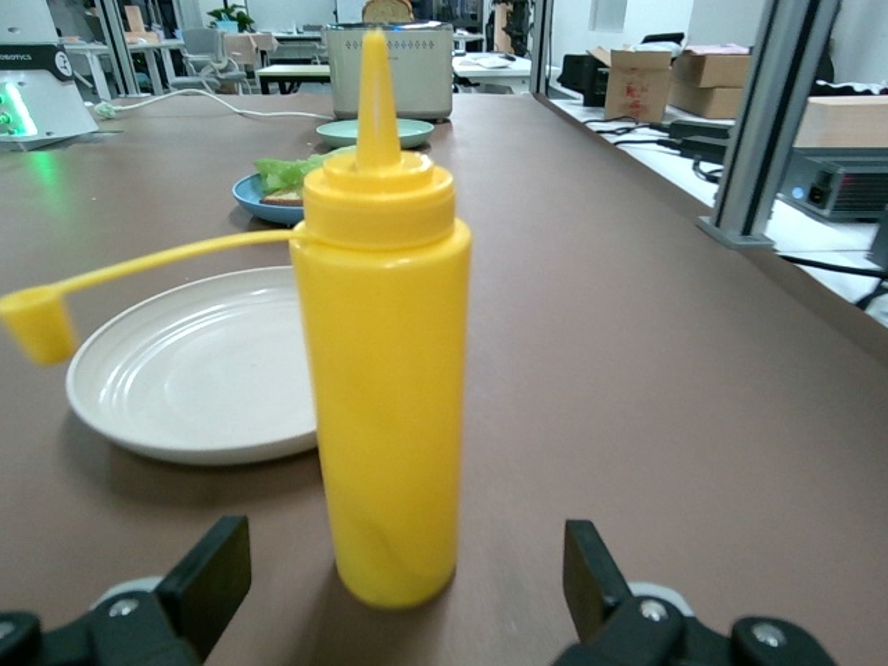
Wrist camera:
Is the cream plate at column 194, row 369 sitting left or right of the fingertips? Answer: Looks like left.
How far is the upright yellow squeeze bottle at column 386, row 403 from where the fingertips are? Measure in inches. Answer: It measures 1.8 in.
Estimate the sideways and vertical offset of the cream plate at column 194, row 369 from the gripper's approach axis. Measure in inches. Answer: It's 5.3 in to the left and 0.9 in up in the gripper's frame.
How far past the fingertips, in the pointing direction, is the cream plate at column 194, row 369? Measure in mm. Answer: Approx. 153 mm.
